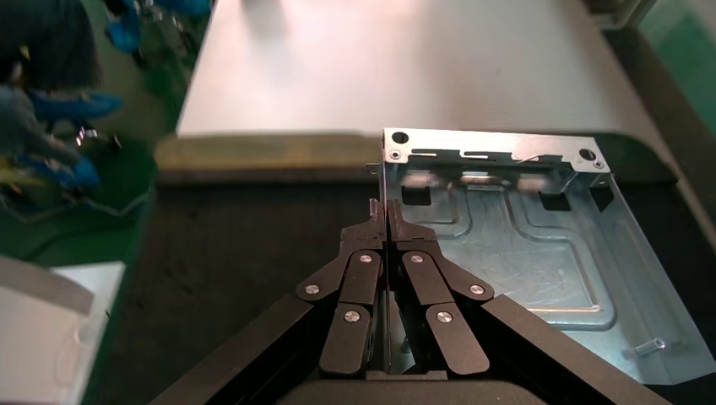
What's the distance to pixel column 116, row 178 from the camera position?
About 137.5cm from the camera.
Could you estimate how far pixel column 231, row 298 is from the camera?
Pixel column 231, row 298 sits about 28.4cm away.
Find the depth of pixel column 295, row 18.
The depth is 58.8cm.
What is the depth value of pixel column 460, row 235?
Approximately 17.6cm.
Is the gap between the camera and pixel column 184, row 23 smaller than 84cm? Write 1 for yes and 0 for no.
0
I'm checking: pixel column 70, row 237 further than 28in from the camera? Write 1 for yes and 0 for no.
1
